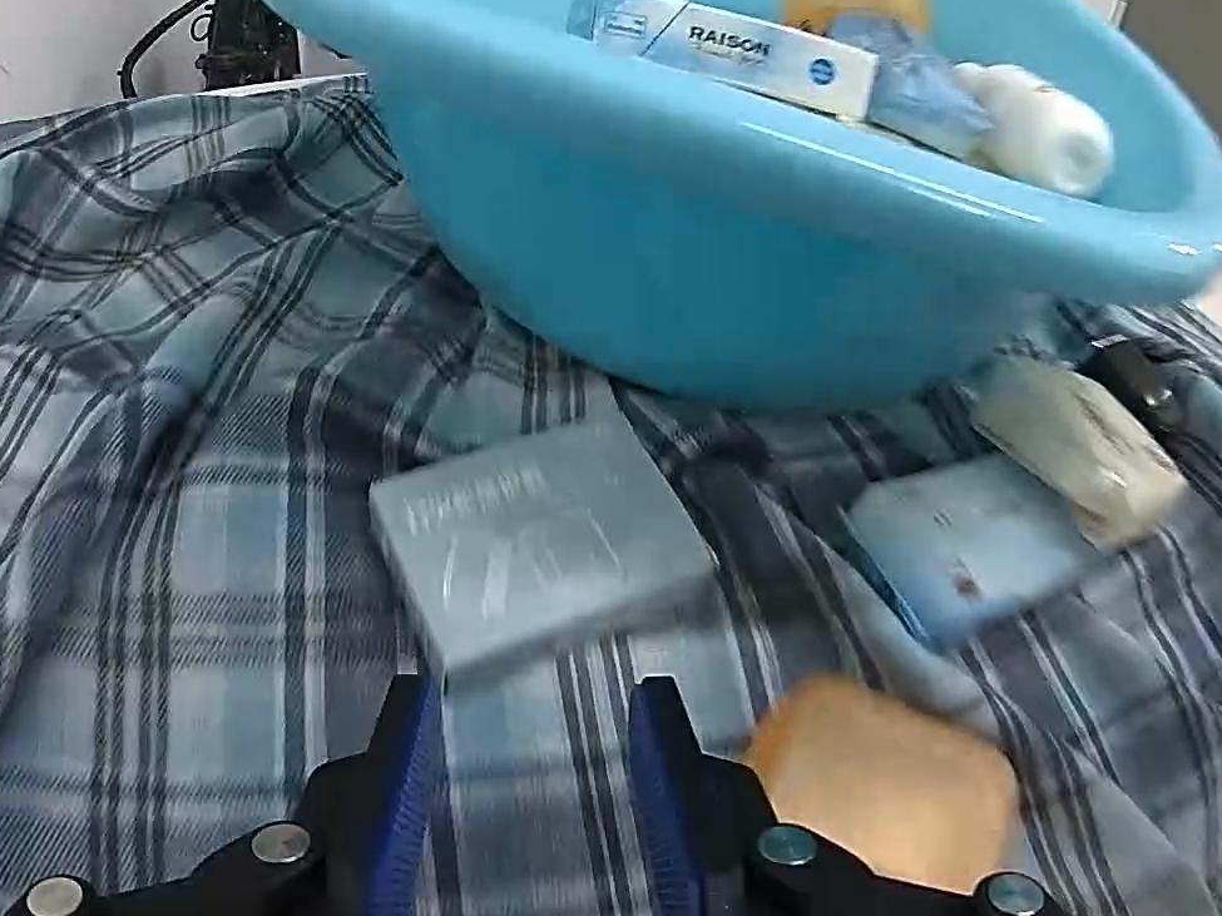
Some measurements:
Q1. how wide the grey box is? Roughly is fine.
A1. Roughly 5 cm

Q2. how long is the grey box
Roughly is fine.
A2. Roughly 6 cm

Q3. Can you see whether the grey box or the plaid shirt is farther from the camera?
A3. The grey box

